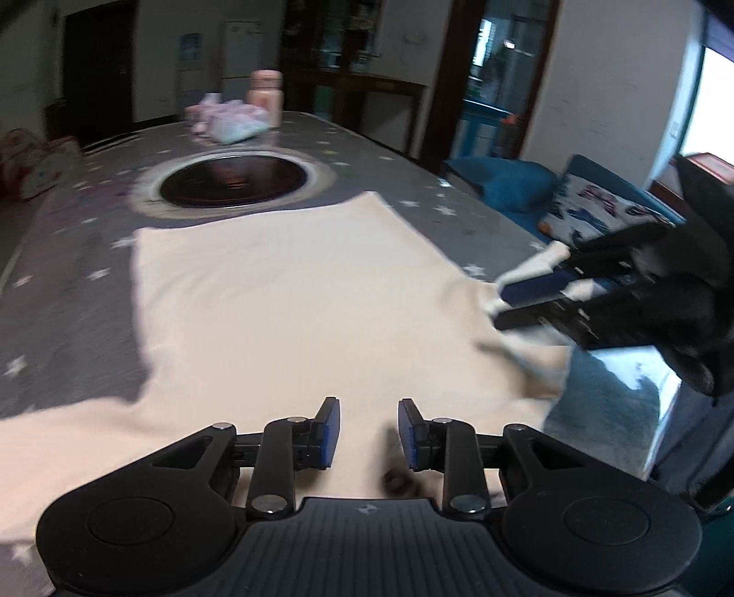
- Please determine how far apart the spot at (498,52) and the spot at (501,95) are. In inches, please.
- 21.7 inches
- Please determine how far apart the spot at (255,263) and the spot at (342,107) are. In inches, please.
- 86.5 inches
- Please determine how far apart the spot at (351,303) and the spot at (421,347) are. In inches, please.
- 2.6 inches
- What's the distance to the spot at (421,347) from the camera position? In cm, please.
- 24.2 centimeters
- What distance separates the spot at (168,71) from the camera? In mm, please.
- 2864 millimeters
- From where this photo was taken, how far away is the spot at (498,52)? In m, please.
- 2.647 meters
